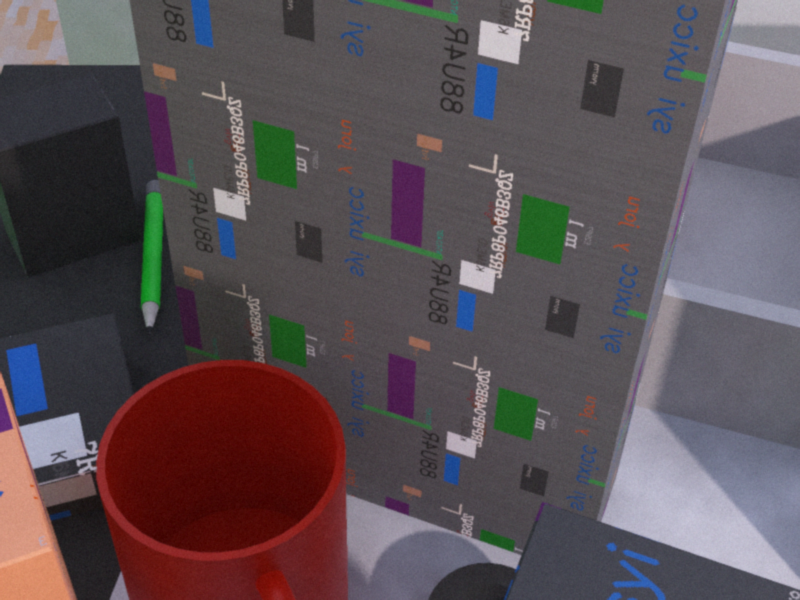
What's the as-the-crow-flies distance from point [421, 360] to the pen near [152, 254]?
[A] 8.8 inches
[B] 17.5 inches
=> A
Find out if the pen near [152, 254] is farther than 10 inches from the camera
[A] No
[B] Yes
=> B
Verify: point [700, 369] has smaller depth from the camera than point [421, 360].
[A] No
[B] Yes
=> A
